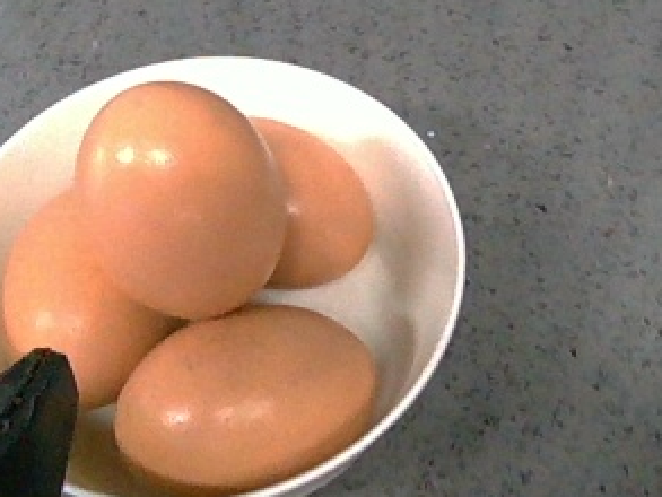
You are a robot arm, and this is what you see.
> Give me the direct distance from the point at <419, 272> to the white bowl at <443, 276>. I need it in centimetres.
1.5 centimetres
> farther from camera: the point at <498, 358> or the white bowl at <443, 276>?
The point at <498, 358>
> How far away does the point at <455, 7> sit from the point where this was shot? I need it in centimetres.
31.4 centimetres
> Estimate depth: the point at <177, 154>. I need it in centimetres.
17.1 centimetres
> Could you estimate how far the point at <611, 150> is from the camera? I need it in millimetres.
276 millimetres
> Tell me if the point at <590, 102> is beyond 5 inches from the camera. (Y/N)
Y
